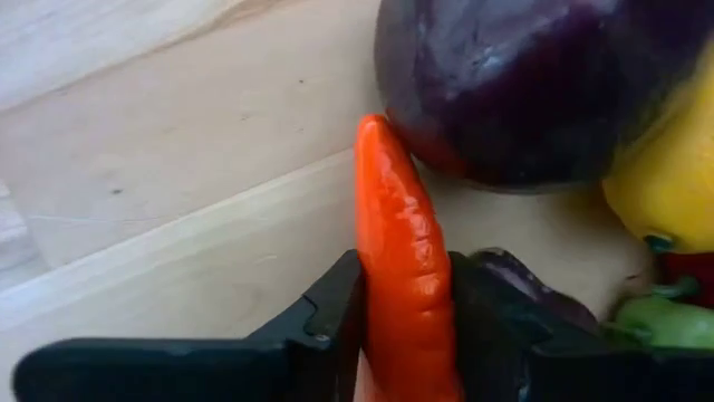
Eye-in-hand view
<question>In tool terms, how much left/right and up/down until the tool tip points at the purple eggplant @ 529,84?</question>
<answer>Right by 0.023 m and up by 0.053 m</answer>
<question>In tool terms, how much left/right and up/down until the tool tip points at the green pepper @ 663,323?</question>
<answer>Right by 0.080 m and down by 0.014 m</answer>
<question>In tool terms, how much left/right and up/down until the tool tip points at the yellow lemon @ 658,188?</question>
<answer>Right by 0.062 m and up by 0.030 m</answer>
<question>Tell me the gap between the fingertips and the orange carrot @ 399,239.</question>
<answer>0.024 m</answer>
